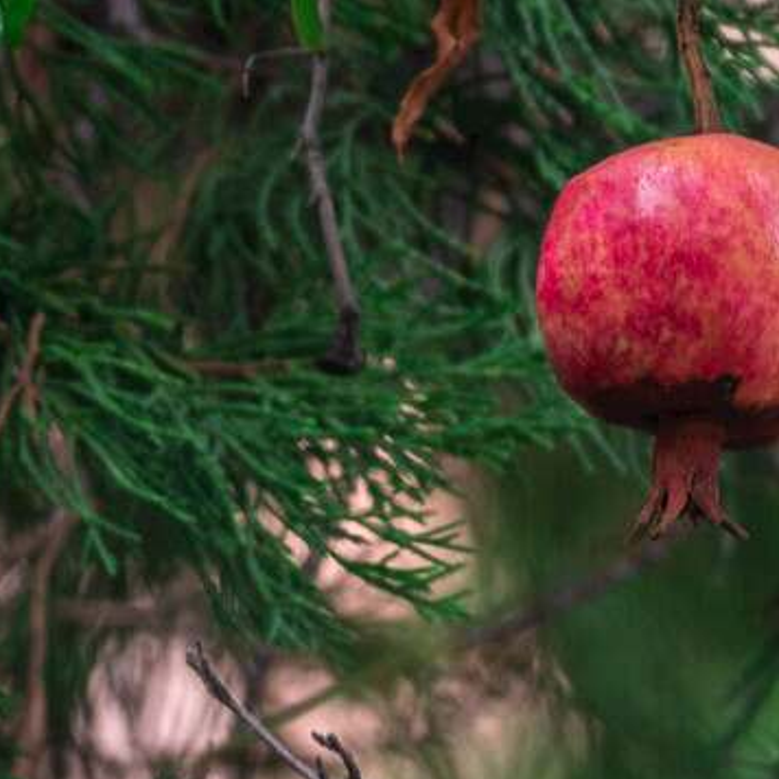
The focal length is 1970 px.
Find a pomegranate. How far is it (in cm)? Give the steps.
Position in the image: (703, 305)
Edges: (690, 515), (716, 134)
Size in the image = √((716 − 690)² + (515 − 134)²) = 382 px
Actual size ≈ 8.1 cm
Distance from the camera = focal length × actual size / size in the image = 1970 × 8.1 / 382 = 41.8 cm
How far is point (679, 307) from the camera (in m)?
0.410
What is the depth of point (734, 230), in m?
0.410
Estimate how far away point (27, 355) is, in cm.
73.8
